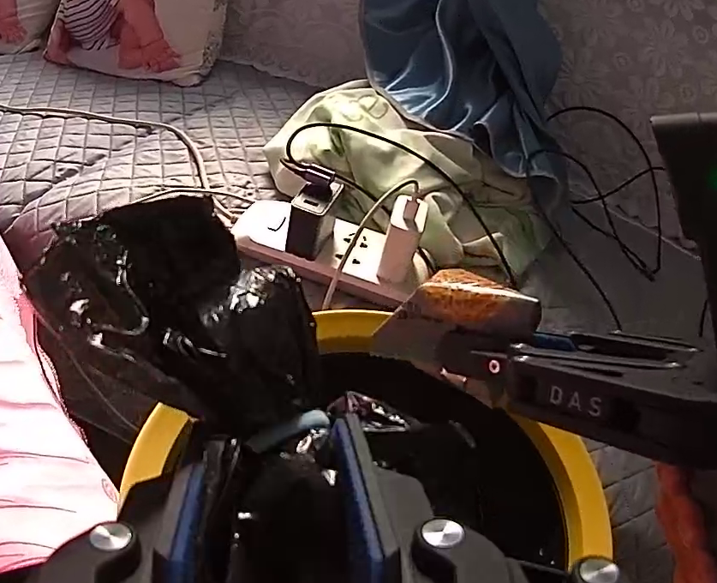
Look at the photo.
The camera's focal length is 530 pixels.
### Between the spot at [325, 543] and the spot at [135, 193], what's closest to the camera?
The spot at [325, 543].

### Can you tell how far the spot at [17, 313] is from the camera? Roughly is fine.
15 inches.

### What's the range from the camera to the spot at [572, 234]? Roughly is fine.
27 inches.

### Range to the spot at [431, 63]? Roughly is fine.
27 inches.

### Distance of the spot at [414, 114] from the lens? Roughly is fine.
25 inches.

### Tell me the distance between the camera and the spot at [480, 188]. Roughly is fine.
24 inches.

